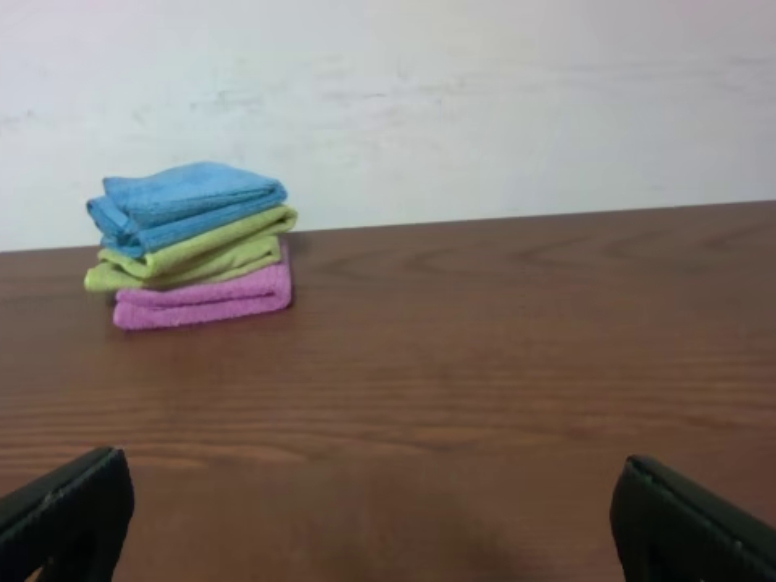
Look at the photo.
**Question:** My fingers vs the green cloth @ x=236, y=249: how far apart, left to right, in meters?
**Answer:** left: 0.121 m

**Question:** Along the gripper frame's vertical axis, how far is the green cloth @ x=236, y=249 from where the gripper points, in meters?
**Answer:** down: 0.106 m

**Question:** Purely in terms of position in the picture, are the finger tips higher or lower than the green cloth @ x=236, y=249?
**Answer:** lower

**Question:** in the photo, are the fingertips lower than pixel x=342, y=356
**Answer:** yes

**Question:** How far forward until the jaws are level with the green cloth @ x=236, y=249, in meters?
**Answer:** 0.380 m

